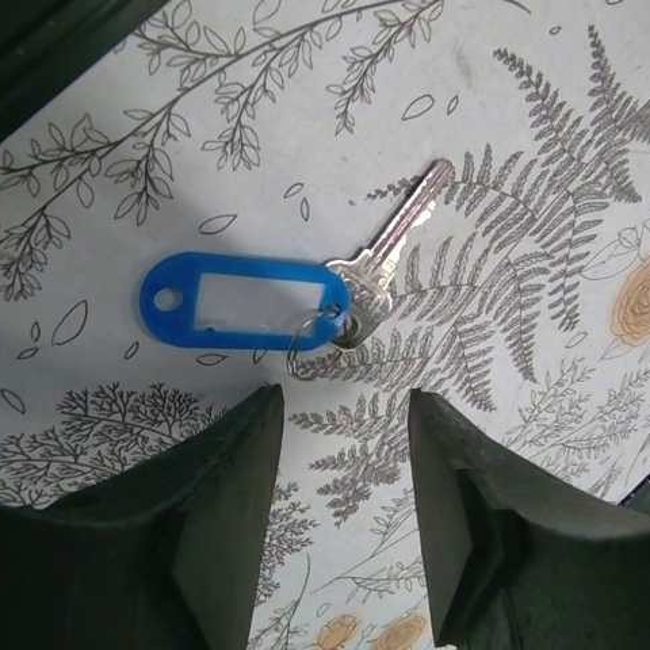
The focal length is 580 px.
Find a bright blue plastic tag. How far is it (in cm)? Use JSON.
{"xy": [175, 278], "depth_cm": 12.2}
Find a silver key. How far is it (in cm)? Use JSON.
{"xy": [367, 271], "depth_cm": 14.6}
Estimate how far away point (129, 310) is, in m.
0.122
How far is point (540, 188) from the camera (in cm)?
15.8
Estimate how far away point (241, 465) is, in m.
0.100
